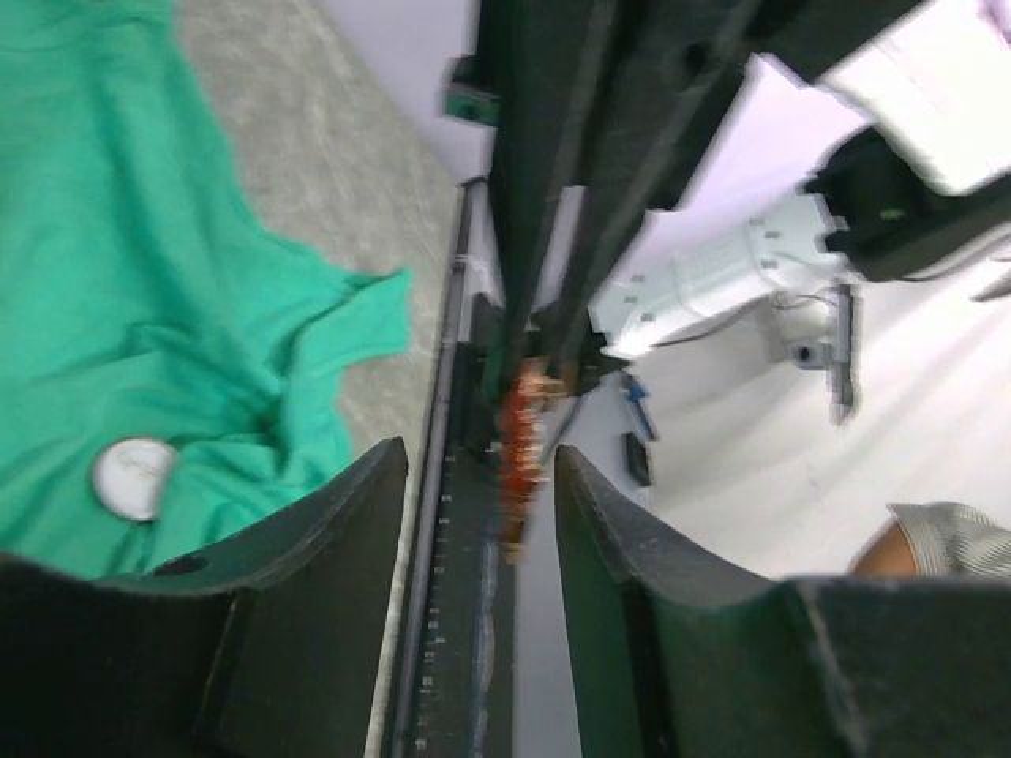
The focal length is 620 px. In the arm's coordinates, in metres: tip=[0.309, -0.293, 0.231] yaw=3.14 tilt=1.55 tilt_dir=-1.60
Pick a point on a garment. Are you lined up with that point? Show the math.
Garment: pixel (160, 316)
Going straight down, the gripper lands at: (49, 603)
Offset right in the picture: about -0.011 m, ignoring height (the point only appears right of the landing spot because of the viewpoint)
Offset up in the picture: about 0.145 m
Picture right, in the arm's axes = (cos(yaw), sin(yaw)) = (cos(3.14), sin(3.14)) = (-1.000, 0.002)
Picture up, in the arm's axes = (-sin(yaw), cos(yaw)) = (-0.002, -1.000)
Move = offset right * picture right + offset up * picture up = -0.011 * (-1.000, 0.002) + 0.145 * (-0.002, -1.000) = (0.011, -0.145) m
Target = tip + move = (0.309, -0.293) + (0.011, -0.145) = (0.320, -0.438) m
Length of the move = sqrt(0.011^2 + (-0.145)^2) = 0.145 m
Lined up (within 0.02 m)? 0.145 >= 0.02, so no
